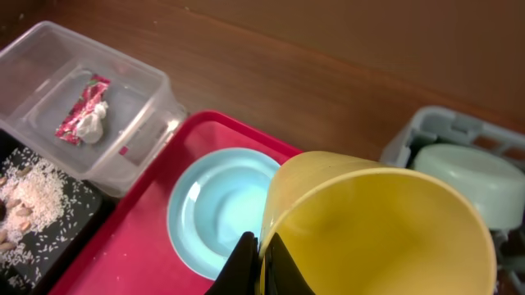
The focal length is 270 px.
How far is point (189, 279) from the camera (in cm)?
35.5
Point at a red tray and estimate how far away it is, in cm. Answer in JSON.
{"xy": [128, 263], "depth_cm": 37.2}
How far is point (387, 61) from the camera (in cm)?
45.0
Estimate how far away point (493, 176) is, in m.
0.259
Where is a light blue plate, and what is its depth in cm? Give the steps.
Position in the image: (217, 199)
Edges: (197, 272), (234, 148)
Size in pixels = √((234 − 197)² + (272 − 148)²) = 129 px
Physical size ≈ 18.1 cm
Distance from the camera = focal length × physical size ÷ size in pixels = 270 × 18.1 ÷ 129 = 37.9 cm
